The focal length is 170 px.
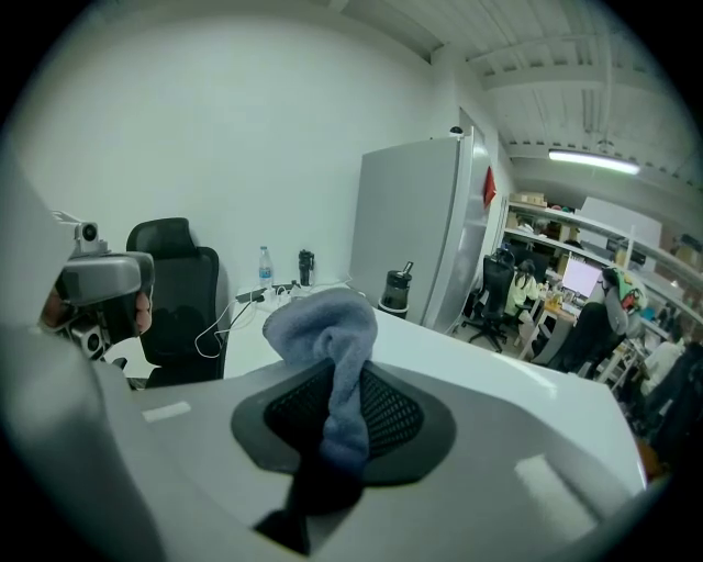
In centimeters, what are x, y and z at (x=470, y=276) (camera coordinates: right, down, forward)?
(65.2, -1.3, 78.6)

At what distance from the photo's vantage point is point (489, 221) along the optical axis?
180.3 centimetres

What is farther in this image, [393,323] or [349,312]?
[393,323]

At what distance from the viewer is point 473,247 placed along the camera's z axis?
642mm

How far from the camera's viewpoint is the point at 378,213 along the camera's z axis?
739mm

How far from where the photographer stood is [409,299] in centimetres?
67.1

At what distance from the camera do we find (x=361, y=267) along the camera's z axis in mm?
882

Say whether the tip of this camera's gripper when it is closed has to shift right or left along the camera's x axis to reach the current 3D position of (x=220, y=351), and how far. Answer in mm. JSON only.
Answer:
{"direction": "left", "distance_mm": 544}

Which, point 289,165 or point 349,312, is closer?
point 349,312

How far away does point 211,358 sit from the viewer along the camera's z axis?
1.832ft

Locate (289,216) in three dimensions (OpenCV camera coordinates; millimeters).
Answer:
(-315, -319, 800)

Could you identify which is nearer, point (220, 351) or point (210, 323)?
point (220, 351)

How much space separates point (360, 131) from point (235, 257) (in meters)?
0.99

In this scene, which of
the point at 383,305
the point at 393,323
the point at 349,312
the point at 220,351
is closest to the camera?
the point at 349,312

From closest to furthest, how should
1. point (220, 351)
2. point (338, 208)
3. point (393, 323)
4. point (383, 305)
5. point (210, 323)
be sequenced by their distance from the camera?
point (393, 323) < point (383, 305) < point (220, 351) < point (210, 323) < point (338, 208)

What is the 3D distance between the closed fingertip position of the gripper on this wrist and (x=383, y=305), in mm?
390

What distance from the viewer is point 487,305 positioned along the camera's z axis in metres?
1.49

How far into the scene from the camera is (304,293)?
0.81 metres

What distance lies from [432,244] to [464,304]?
627mm

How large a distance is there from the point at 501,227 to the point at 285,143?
302.7cm

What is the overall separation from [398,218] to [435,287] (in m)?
0.32

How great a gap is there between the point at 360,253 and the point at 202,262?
78.6 cm

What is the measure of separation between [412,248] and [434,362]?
21.36 inches

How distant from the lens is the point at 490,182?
50.4 centimetres

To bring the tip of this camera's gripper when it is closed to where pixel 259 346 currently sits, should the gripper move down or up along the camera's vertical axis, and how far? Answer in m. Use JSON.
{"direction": "down", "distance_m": 0.169}

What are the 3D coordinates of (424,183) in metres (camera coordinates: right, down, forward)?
(0.276, -0.353, 0.539)

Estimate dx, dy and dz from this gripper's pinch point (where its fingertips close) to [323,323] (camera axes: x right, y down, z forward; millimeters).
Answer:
(-11, -23, 3)
